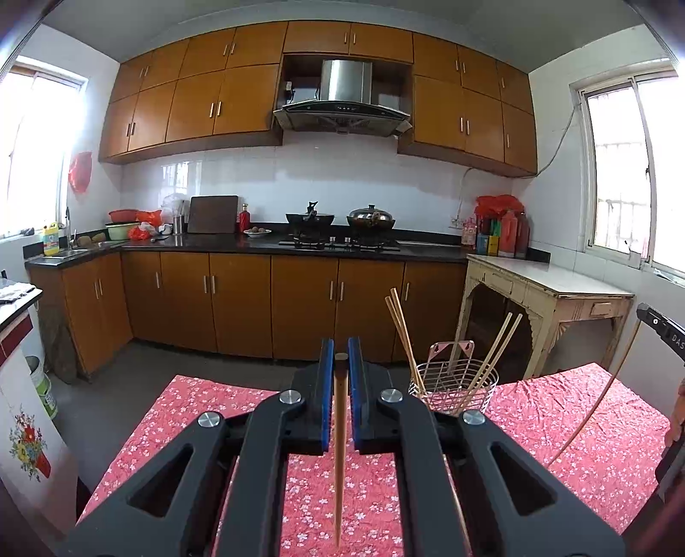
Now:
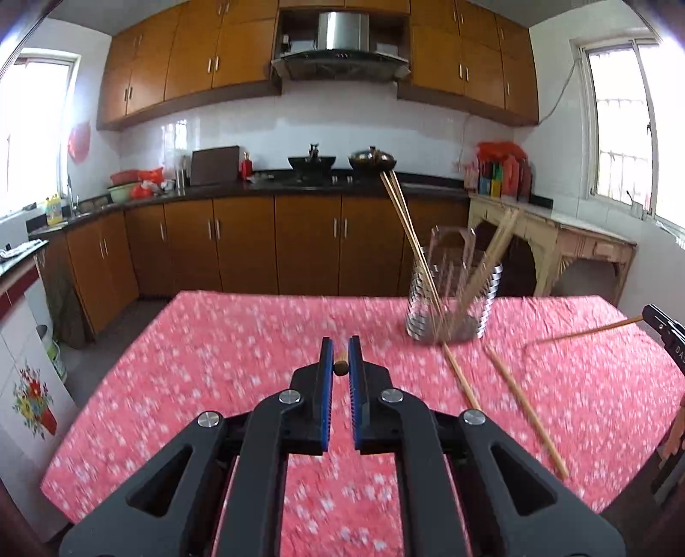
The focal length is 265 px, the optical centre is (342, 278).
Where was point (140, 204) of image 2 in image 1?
[137, 248]
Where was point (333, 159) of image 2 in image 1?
[331, 217]
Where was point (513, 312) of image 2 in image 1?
[506, 401]
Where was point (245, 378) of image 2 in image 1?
hidden
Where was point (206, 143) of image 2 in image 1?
[205, 189]
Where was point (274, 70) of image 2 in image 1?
[275, 121]
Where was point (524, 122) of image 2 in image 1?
[523, 174]
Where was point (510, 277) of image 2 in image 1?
hidden
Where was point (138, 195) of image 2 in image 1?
[136, 236]
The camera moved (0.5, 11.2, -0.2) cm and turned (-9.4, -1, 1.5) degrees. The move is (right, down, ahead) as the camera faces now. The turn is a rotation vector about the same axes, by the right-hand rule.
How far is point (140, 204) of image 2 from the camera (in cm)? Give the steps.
In image 1: (137, 248)
Lens distortion: too large to triangulate
Depth ~ 133.1 cm
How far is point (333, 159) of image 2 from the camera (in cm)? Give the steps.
In image 1: (331, 217)
Lens distortion: too large to triangulate
Depth ~ 157.2 cm
